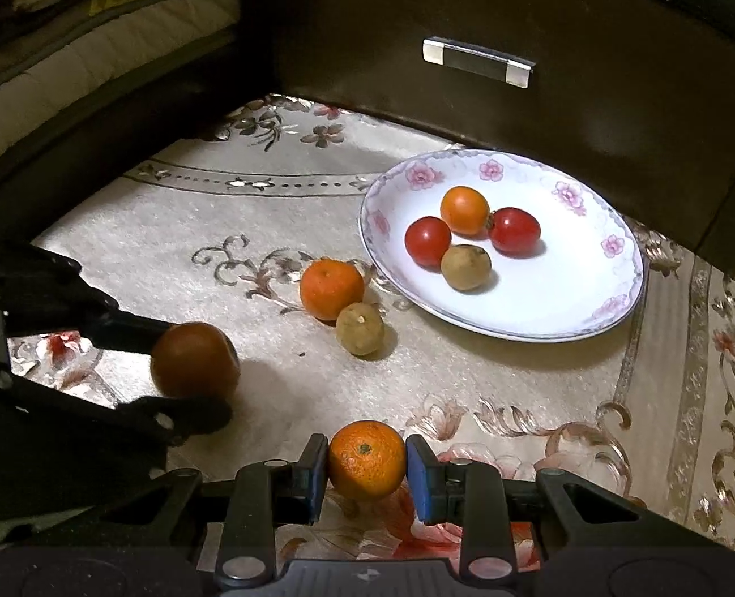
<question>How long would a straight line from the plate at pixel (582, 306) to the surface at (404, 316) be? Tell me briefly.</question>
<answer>Approximately 10.7cm.</answer>
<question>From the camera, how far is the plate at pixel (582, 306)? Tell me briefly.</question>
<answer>Somewhere near 22.6cm.</answer>
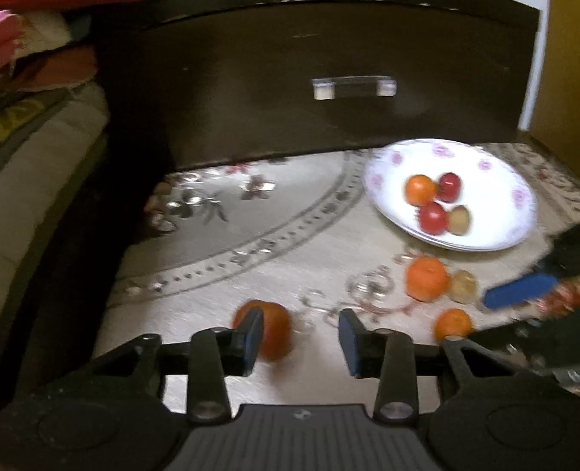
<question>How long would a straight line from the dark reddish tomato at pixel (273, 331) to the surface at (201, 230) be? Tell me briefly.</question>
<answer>Approximately 15.8cm.</answer>
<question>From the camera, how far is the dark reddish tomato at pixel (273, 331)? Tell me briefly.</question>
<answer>Somewhere near 19.0cm.</answer>
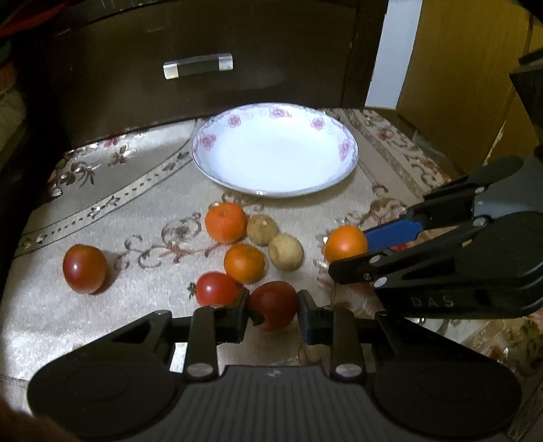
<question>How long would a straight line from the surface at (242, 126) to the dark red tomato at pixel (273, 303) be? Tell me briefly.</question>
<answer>Approximately 24.7cm.</answer>
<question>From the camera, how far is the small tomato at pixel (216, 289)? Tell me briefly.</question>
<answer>Somewhere near 16.2cm.</answer>
